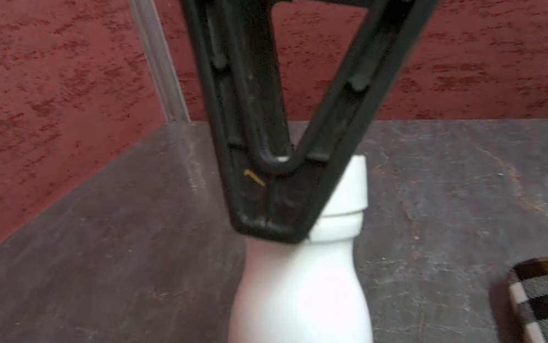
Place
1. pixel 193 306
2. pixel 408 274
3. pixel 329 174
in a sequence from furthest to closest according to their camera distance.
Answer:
pixel 193 306, pixel 408 274, pixel 329 174

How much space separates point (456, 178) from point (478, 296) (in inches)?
6.42

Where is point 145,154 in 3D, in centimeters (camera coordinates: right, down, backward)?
(-21.3, -2.8, -64.5)

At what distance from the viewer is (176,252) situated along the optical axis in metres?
0.41

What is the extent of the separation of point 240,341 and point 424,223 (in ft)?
1.07

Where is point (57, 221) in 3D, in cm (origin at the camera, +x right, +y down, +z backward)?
(-28.1, 6.0, -51.4)

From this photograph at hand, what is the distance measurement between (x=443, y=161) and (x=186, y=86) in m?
0.53

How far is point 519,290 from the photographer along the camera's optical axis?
0.25m

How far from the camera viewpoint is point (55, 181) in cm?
59.2

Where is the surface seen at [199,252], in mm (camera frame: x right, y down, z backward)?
(-76, 78, -402)

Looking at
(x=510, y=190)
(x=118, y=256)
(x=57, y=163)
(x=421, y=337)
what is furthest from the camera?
(x=57, y=163)

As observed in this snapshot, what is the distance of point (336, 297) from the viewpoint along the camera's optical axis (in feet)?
0.25

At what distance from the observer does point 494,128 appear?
0.48 m

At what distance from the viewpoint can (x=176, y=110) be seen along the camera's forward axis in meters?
0.80

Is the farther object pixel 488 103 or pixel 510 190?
pixel 488 103

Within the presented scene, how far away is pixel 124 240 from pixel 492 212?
15.77 inches

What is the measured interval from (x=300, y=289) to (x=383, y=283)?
10.40 inches

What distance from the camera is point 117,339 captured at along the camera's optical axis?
330 mm

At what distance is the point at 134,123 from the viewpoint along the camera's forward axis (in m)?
0.73

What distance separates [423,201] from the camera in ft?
1.29

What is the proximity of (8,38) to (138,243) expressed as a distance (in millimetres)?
326

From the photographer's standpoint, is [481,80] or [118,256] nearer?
[118,256]
